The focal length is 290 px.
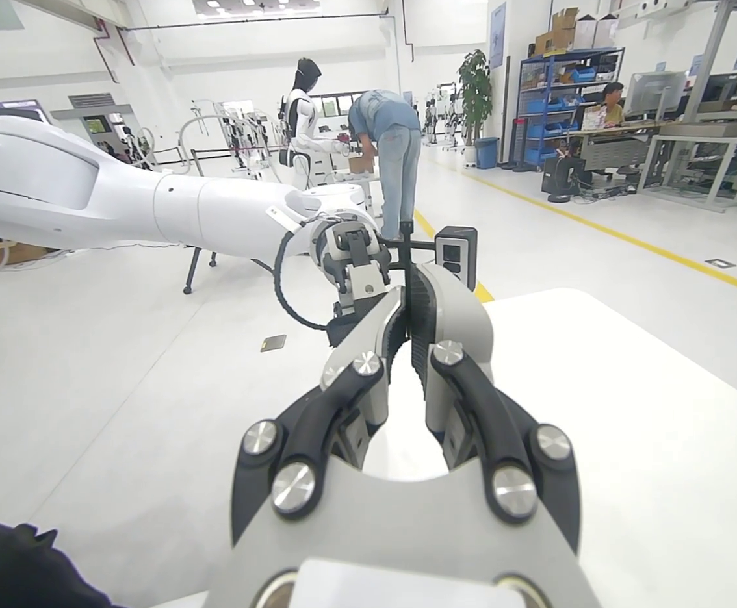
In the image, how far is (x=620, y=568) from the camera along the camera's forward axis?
0.854 ft

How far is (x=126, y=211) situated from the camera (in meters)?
0.339

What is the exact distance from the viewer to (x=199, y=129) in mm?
5468

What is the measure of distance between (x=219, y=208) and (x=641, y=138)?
176.76 inches

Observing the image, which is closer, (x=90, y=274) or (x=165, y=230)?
(x=165, y=230)

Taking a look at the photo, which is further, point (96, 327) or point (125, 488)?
point (96, 327)

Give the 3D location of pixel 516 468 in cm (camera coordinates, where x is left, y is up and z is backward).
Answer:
(-3.2, -3.5, -6.0)

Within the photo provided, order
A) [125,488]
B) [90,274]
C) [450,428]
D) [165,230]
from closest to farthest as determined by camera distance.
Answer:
[450,428] < [165,230] < [125,488] < [90,274]

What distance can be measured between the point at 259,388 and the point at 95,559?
64.8 cm

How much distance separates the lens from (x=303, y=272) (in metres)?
2.458

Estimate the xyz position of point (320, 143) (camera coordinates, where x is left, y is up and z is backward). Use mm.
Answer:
(413, 1469, -2598)

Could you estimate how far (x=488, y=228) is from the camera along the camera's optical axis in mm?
2715

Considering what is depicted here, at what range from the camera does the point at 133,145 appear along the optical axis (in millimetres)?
5340

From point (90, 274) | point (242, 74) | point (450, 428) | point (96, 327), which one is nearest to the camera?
point (450, 428)

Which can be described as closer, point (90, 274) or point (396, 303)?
point (396, 303)

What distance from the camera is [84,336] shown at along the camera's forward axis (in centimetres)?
214.1

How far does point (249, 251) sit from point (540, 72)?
522.1 cm

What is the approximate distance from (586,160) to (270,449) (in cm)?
422.2

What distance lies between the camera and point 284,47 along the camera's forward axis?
5.274m

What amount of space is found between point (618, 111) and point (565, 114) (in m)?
1.133

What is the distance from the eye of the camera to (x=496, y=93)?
4.228 metres

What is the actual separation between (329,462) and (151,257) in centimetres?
390.7

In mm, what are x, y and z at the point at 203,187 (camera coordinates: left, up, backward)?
(174, 128, -331)
